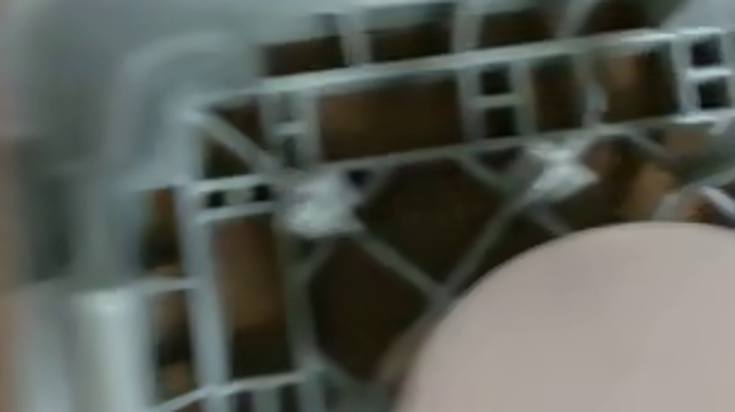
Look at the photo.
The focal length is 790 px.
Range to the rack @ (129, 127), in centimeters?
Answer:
Maybe 20.8 cm.
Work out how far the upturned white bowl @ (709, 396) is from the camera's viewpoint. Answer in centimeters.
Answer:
It's 14.9 cm away.
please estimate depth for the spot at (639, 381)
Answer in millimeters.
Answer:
It's 153 mm away.
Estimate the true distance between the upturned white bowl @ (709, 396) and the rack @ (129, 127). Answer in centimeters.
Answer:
They're about 15.1 cm apart.
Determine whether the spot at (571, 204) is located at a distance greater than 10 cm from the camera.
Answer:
yes
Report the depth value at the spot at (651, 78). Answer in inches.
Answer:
Roughly 9.5 in from the viewpoint.
